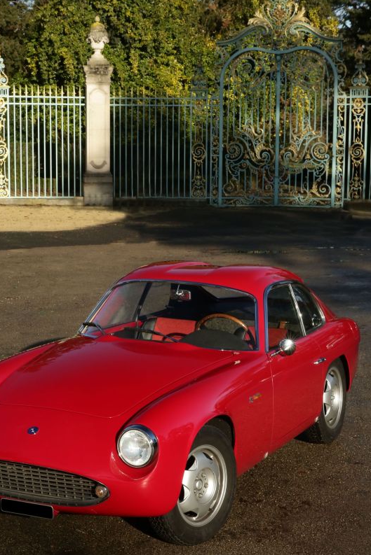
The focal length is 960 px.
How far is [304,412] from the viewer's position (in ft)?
20.1

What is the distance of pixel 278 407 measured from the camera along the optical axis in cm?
573

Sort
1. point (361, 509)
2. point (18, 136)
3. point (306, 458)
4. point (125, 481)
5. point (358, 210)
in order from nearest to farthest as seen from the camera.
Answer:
point (125, 481), point (361, 509), point (306, 458), point (358, 210), point (18, 136)

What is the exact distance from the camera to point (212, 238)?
19.9 m

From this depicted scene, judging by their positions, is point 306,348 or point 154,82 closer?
point 306,348

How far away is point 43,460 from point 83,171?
25.1m

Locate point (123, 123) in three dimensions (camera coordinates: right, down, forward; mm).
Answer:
(-2065, -5156, 32231)

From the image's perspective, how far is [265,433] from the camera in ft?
18.2

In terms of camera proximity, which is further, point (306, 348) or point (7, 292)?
point (7, 292)

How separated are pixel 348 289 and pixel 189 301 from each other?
7440mm

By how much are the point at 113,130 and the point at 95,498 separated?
951 inches

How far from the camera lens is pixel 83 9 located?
115 feet

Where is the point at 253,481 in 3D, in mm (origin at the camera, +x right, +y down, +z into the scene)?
(417, 1252, 5893)

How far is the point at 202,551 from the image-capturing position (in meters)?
4.81

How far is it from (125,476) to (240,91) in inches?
903

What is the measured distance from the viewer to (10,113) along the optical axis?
3056 cm

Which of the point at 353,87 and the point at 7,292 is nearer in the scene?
the point at 7,292

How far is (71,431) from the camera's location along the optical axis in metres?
4.77

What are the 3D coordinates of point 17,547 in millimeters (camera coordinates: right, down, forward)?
(-856, 1377, 4837)

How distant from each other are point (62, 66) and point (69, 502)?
104 feet

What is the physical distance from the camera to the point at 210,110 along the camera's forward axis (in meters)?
26.0

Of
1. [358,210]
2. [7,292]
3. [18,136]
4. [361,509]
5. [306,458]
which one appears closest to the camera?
[361,509]

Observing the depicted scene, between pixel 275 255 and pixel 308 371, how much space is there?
429 inches
